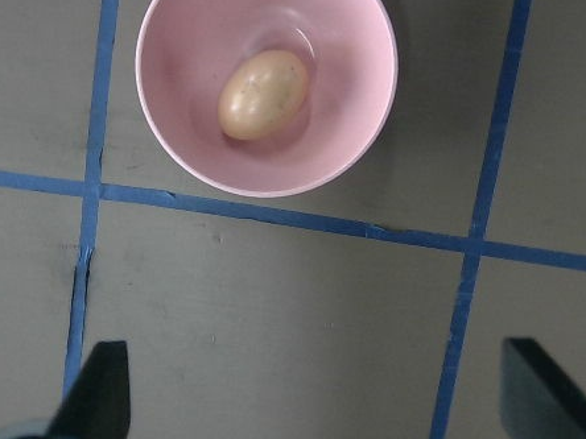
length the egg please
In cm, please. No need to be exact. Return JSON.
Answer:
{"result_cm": 6}
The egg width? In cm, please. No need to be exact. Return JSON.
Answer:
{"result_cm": 4}
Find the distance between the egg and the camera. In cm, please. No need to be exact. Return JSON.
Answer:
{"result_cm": 34}
